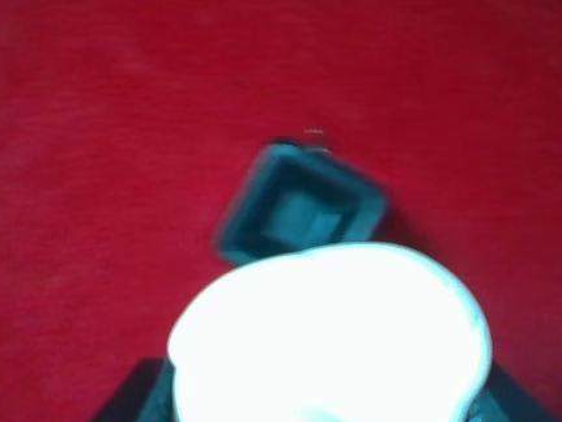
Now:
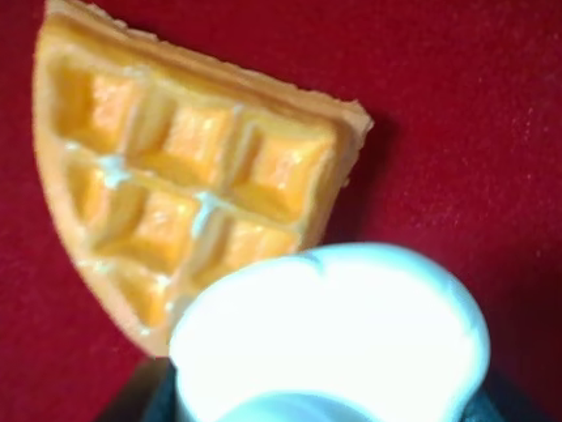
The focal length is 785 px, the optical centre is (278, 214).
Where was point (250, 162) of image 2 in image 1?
out of view
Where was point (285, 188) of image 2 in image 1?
out of view
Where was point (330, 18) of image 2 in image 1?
out of view
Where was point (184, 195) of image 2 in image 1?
out of view
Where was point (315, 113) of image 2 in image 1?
out of view
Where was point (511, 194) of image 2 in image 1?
out of view
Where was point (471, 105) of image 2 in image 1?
out of view
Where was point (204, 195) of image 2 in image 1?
out of view
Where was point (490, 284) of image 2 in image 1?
out of view
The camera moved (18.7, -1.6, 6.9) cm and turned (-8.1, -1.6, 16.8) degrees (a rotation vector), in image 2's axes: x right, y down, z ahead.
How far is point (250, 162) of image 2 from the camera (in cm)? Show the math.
Match in image 1: out of view, so can't triangulate
Depth ~ 19.6 cm
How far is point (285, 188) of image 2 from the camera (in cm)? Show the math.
Match in image 1: out of view, so can't triangulate
Depth ~ 19.7 cm
